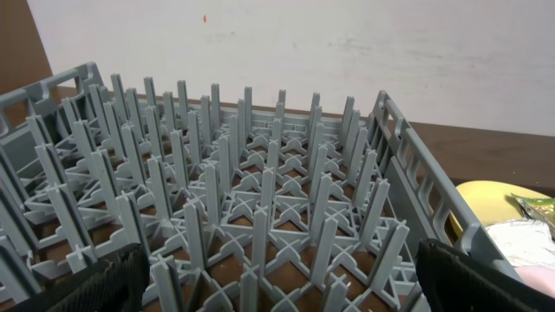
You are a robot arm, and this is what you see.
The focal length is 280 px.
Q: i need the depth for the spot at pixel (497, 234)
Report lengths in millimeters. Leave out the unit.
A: 291
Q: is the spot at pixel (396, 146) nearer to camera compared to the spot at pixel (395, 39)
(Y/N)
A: Y.
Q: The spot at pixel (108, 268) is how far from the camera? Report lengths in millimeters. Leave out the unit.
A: 77
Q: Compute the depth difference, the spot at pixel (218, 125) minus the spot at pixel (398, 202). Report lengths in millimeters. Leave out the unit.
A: 125
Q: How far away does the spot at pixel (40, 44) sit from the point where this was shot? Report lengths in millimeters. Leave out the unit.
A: 569
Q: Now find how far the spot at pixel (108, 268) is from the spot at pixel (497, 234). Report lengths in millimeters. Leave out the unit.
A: 351
